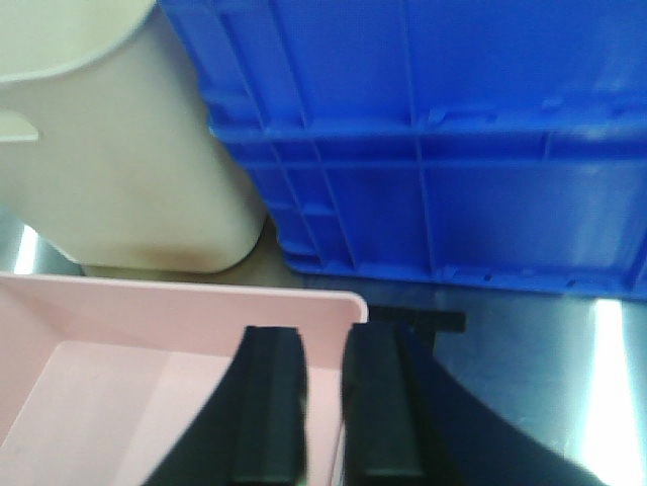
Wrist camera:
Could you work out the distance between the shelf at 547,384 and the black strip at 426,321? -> 0.093 m
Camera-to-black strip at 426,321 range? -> 0.391 m
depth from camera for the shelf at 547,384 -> 0.339 m
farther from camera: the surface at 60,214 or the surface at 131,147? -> The surface at 60,214
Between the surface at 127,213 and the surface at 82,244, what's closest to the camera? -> The surface at 127,213
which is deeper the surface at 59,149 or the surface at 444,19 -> The surface at 59,149
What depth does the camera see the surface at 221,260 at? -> 0.457 m
